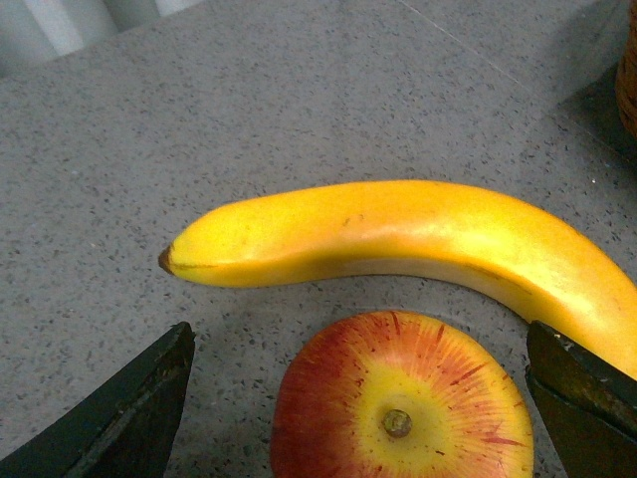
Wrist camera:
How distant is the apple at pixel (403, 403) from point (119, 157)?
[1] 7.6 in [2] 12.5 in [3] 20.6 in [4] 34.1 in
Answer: [1]
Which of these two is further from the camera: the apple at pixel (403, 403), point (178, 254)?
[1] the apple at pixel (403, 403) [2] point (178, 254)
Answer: [2]
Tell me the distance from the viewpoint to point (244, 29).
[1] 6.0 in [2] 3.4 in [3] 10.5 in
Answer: [3]
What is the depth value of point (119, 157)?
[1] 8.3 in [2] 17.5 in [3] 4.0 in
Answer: [1]
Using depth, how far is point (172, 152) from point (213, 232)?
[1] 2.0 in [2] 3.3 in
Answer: [2]
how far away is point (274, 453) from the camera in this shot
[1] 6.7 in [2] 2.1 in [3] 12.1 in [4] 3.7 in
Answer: [4]
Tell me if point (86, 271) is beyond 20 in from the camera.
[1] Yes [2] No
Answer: [2]
